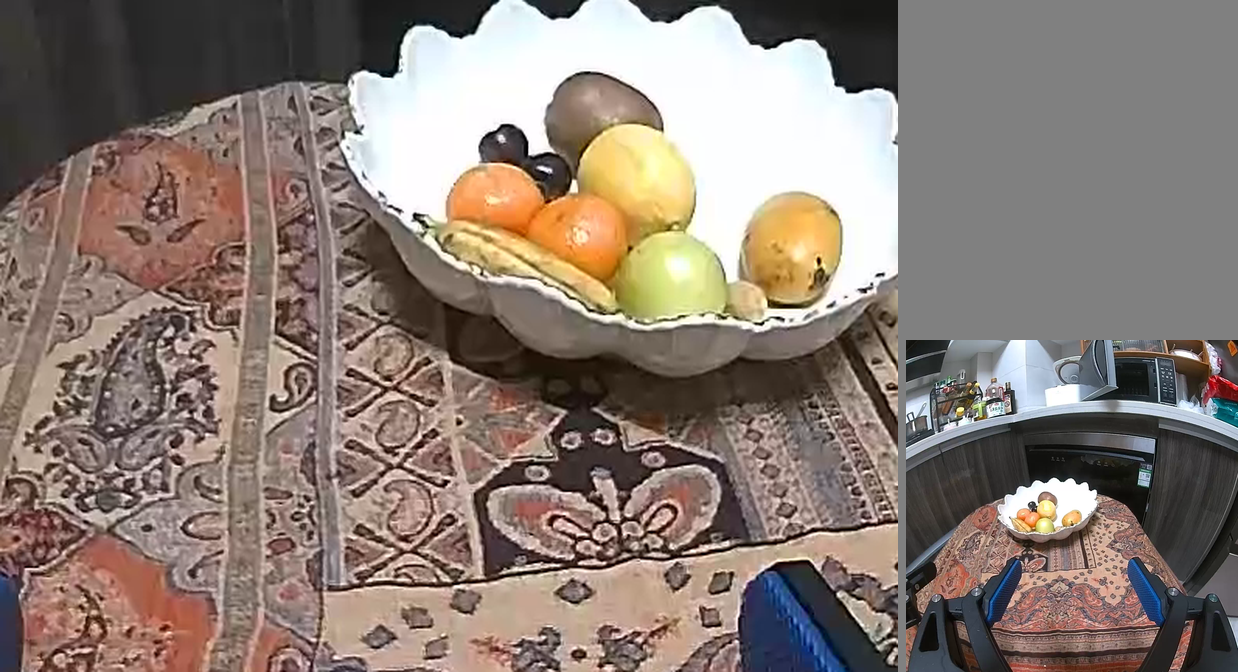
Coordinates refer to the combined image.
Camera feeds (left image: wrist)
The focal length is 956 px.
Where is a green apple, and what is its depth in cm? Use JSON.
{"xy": [669, 277], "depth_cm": 38.2}
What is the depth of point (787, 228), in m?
0.405
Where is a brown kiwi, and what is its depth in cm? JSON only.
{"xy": [603, 110], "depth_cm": 47.2}
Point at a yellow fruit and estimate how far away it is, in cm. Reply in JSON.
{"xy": [637, 181], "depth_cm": 42.2}
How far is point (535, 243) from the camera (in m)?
0.416
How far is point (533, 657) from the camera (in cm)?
29.8
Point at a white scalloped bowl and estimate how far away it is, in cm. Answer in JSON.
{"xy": [782, 123], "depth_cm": 48.7}
